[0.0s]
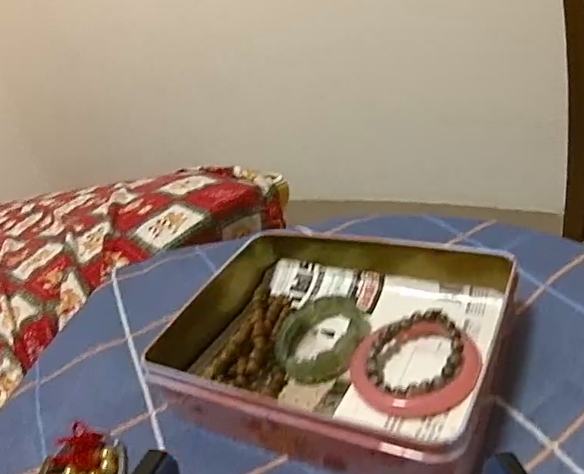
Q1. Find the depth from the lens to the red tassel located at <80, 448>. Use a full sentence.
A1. Seen from the camera, the red tassel located at <80, 448> lies at a depth of 255 mm.

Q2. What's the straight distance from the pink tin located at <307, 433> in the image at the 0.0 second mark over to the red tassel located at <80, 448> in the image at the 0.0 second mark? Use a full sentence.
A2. The distance from the pink tin located at <307, 433> in the image at the 0.0 second mark to the red tassel located at <80, 448> in the image at the 0.0 second mark is 157 mm.

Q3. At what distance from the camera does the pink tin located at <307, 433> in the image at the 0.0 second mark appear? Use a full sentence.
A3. The distance from the camera to the pink tin located at <307, 433> in the image at the 0.0 second mark comes out to 206 mm.

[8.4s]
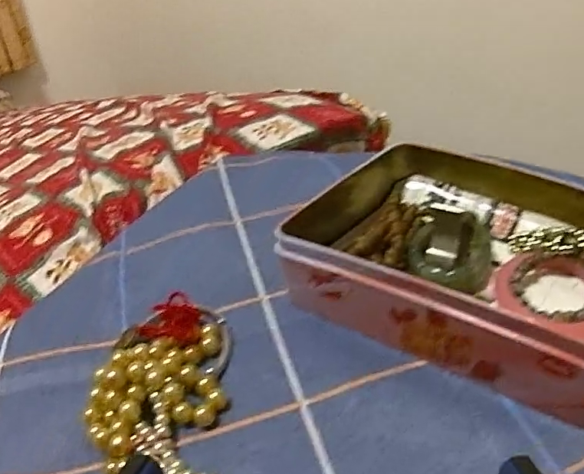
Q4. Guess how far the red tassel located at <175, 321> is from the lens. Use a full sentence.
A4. The red tassel located at <175, 321> is at a depth of 257 mm.

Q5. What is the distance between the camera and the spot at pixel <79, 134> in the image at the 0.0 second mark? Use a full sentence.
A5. The z-distance from the camera to the spot at pixel <79, 134> in the image at the 0.0 second mark is 1995 mm.

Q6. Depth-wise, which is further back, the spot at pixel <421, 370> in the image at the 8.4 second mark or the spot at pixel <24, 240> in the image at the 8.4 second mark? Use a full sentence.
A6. In terms of distance to the camera, between the spot at pixel <421, 370> in the image at the 8.4 second mark and the spot at pixel <24, 240> in the image at the 8.4 second mark the larger belongs to the spot at pixel <24, 240> in the image at the 8.4 second mark.

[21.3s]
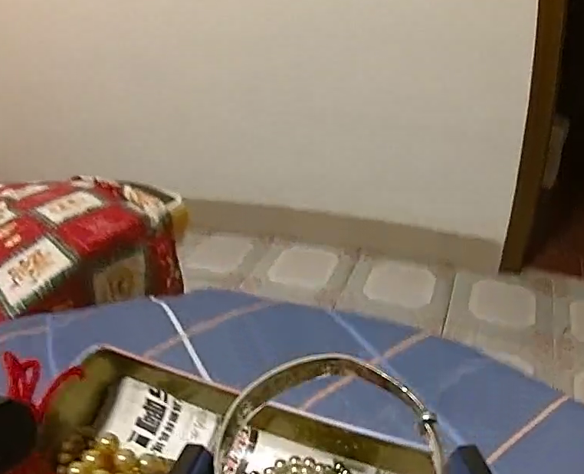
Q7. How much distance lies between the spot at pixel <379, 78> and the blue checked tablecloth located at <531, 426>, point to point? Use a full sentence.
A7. Measured point to point, the spot at pixel <379, 78> and the blue checked tablecloth located at <531, 426> are 1088 mm apart.

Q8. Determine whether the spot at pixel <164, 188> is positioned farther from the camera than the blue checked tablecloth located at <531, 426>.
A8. Yes.

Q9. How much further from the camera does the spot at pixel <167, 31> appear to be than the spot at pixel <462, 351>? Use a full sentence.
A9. Along the viewing axis, the spot at pixel <167, 31> lies beyond the spot at pixel <462, 351> by 1032 mm.

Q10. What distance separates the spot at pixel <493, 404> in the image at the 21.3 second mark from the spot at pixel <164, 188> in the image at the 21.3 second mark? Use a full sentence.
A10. The segment joining the spot at pixel <493, 404> in the image at the 21.3 second mark and the spot at pixel <164, 188> in the image at the 21.3 second mark has a length of 1530 mm.

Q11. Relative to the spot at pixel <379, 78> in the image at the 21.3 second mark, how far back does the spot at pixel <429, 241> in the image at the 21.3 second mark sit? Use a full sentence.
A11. The additional distance from the camera to the spot at pixel <429, 241> in the image at the 21.3 second mark, beyond the spot at pixel <379, 78> in the image at the 21.3 second mark, is 192 mm.

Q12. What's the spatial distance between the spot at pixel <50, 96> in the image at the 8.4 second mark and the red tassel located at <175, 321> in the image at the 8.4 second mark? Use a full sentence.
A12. The straight-line distance between the spot at pixel <50, 96> in the image at the 8.4 second mark and the red tassel located at <175, 321> in the image at the 8.4 second mark is 2311 mm.

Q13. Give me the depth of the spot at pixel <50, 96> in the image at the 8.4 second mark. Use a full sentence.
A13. The distance from the camera to the spot at pixel <50, 96> in the image at the 8.4 second mark comes out to 2093 mm.

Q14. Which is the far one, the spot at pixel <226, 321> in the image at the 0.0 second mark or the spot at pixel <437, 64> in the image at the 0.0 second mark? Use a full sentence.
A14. Looking at the spot at pixel <226, 321> in the image at the 0.0 second mark and the spot at pixel <437, 64> in the image at the 0.0 second mark, the one further back is the spot at pixel <437, 64> in the image at the 0.0 second mark.

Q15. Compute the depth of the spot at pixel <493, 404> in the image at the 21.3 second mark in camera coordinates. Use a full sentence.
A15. The spot at pixel <493, 404> in the image at the 21.3 second mark sits 222 mm from the camera.

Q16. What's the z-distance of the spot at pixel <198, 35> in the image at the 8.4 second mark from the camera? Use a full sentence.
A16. The estimated depth of the spot at pixel <198, 35> in the image at the 8.4 second mark from the camera is 1815 mm.

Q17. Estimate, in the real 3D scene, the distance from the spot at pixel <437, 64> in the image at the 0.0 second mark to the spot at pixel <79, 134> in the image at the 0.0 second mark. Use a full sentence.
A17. The spot at pixel <437, 64> in the image at the 0.0 second mark and the spot at pixel <79, 134> in the image at the 0.0 second mark sit about 1570 mm from each other.

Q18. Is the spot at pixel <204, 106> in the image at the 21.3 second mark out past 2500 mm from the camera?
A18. No.

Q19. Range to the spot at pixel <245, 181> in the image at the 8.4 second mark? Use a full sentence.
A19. The depth of the spot at pixel <245, 181> in the image at the 8.4 second mark is 402 mm.

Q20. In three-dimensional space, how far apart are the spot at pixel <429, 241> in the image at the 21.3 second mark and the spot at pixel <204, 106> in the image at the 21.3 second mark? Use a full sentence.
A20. distance from the spot at pixel <429, 241> in the image at the 21.3 second mark to the spot at pixel <204, 106> in the image at the 21.3 second mark is roughly 790 mm

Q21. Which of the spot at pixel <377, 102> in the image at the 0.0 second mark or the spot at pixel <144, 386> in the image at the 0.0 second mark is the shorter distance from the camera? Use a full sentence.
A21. Depth-wise, of the spot at pixel <377, 102> in the image at the 0.0 second mark and the spot at pixel <144, 386> in the image at the 0.0 second mark, the nearer is the spot at pixel <144, 386> in the image at the 0.0 second mark.

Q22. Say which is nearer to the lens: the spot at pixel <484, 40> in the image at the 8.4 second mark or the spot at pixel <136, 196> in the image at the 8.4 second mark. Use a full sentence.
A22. When the spot at pixel <484, 40> in the image at the 8.4 second mark and the spot at pixel <136, 196> in the image at the 8.4 second mark are compared by distance to the camera, the closer is the spot at pixel <136, 196> in the image at the 8.4 second mark.

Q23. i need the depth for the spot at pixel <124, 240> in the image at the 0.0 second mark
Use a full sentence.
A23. The camera is separated from the spot at pixel <124, 240> in the image at the 0.0 second mark by 548 mm.

